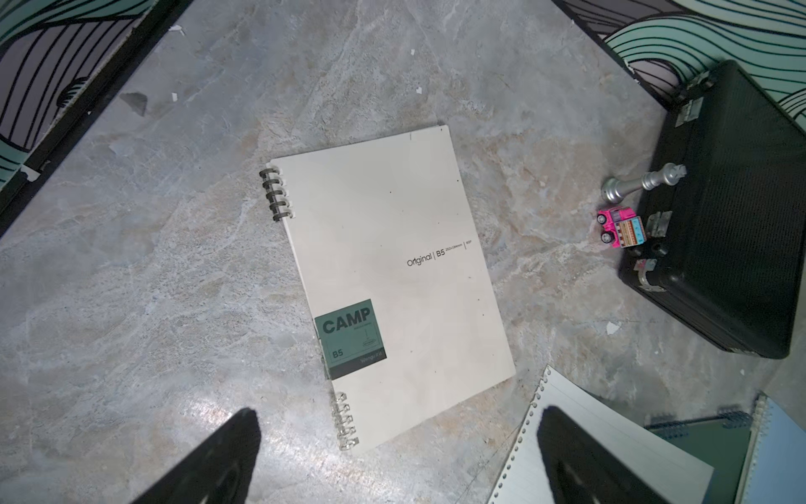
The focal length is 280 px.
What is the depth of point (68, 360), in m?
0.219
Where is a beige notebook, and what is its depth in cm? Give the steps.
Pixel: (370, 205)
Edges: (310, 308), (484, 260)
Size in the image = sqrt((484 - 310)^2 + (308 - 260)^2) = 180 px
True size: about 18.8 cm
Depth = focal length * true size / size in the image = 280 * 18.8 / 180 = 29.2 cm
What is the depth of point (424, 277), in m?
0.295
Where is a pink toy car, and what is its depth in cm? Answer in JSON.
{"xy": [619, 221], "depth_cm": 33.4}
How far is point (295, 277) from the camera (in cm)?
26.4
